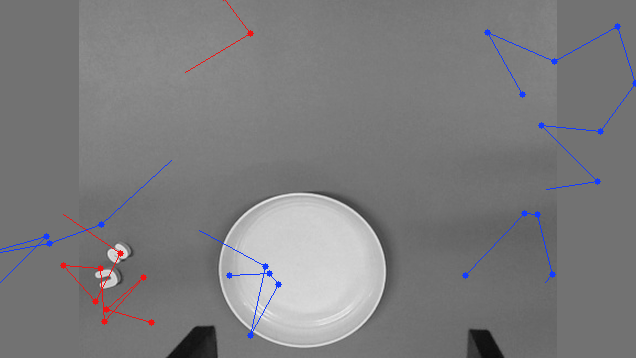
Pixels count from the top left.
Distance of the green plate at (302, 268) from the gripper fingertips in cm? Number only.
37.8
